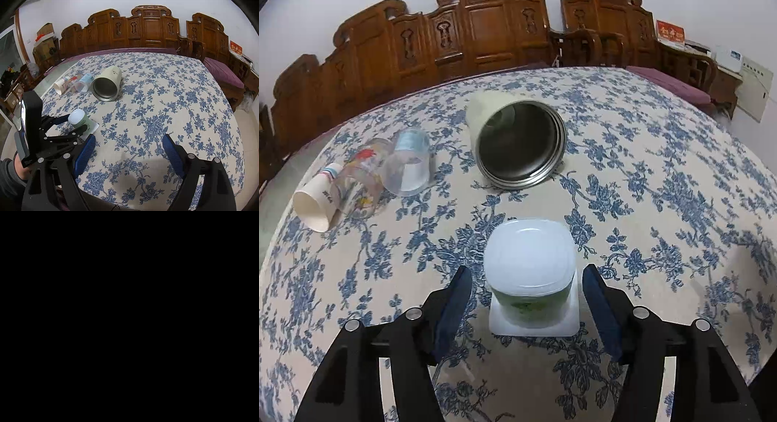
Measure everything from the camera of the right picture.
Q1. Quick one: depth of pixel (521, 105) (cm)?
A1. about 19.1 cm

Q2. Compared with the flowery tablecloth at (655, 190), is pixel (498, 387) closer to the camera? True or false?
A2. true

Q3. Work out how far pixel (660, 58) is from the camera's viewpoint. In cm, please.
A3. about 106.3 cm

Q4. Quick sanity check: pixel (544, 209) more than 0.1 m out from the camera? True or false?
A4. true

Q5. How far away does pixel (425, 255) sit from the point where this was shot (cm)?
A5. about 18.6 cm

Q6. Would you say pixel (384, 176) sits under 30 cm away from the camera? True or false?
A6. true

